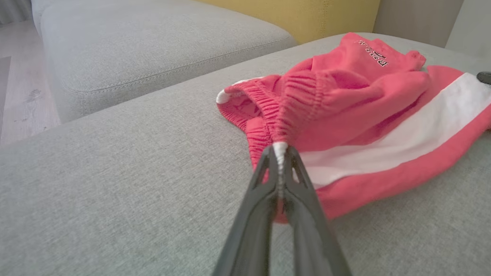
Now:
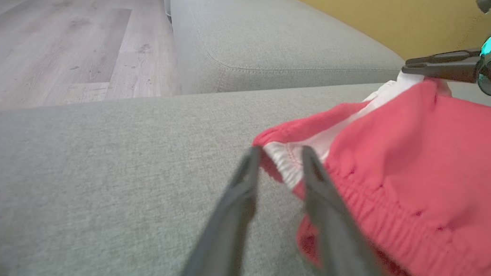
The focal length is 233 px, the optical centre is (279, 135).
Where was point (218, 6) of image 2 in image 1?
[78, 29]
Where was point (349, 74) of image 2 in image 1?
[226, 59]
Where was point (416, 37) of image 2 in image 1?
[289, 4]
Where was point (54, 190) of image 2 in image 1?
out of view
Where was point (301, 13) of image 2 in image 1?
[173, 11]
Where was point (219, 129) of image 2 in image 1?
[20, 169]
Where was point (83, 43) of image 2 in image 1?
out of view
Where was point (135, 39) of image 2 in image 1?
[20, 87]
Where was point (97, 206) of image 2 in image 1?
out of view
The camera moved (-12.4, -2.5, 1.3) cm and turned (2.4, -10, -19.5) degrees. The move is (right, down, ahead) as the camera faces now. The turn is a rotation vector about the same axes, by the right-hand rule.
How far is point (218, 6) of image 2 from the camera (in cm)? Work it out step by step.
In image 1: (78, 29)
Lens distortion: too large to triangulate
Estimated depth: about 64.6 cm
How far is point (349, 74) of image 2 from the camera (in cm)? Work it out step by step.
In image 1: (226, 59)
Lens distortion: small
With the camera's turn undone = (226, 59) rotated by (-2.4, 10, 19.5) degrees = (293, 64)
Disparity in x = 293 - 349 = -56 px
Pixels from centre = 293 - 279 = 14 px
Depth = (focal length * move right - pixels from centre * move ahead) / disparity = (233 * (-12.4) - 14 * 1.3) / (-56) = (-2889.2 - 18.2) / (-56) = -2907.4 / (-56) = 51.9 cm
